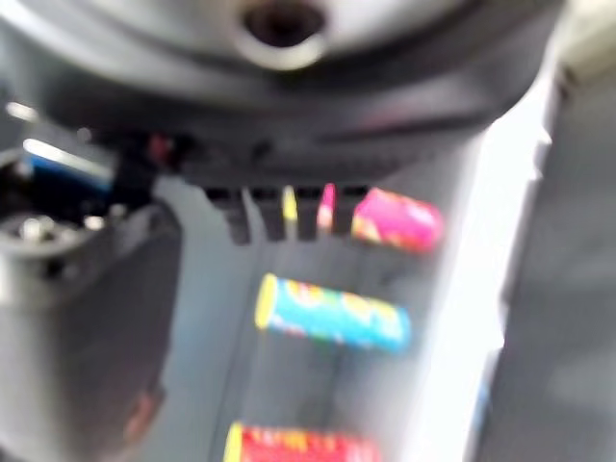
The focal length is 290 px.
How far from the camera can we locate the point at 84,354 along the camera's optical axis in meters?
0.068

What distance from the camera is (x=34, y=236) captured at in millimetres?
56

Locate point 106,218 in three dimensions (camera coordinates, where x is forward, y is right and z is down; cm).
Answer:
(6.4, -4.4, -0.5)

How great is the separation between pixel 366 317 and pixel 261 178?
31.6 centimetres

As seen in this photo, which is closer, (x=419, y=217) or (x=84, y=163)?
(x=84, y=163)

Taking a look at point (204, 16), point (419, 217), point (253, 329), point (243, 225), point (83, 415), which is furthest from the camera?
point (253, 329)

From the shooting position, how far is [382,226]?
1.180 feet

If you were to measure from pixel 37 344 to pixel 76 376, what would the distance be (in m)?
0.015

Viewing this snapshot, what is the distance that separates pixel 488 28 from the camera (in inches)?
1.59

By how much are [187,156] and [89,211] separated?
0.026 metres

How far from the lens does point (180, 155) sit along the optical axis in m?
0.063

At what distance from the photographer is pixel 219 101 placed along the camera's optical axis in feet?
0.153

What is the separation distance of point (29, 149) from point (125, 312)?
0.042 m

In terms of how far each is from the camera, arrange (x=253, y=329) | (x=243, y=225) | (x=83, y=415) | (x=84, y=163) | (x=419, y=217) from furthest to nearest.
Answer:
(x=253, y=329), (x=419, y=217), (x=243, y=225), (x=83, y=415), (x=84, y=163)

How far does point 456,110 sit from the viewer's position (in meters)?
0.050

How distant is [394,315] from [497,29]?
36.8 centimetres

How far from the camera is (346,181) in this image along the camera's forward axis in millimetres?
80

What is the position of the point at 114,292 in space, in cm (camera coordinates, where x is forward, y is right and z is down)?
(6.8, -4.5, 1.2)

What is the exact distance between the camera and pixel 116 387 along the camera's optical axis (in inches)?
3.49

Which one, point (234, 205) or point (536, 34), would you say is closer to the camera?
point (536, 34)

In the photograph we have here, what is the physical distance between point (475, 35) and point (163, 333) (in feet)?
0.365

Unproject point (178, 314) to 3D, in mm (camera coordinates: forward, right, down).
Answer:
(494, -218, 125)

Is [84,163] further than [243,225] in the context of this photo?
No
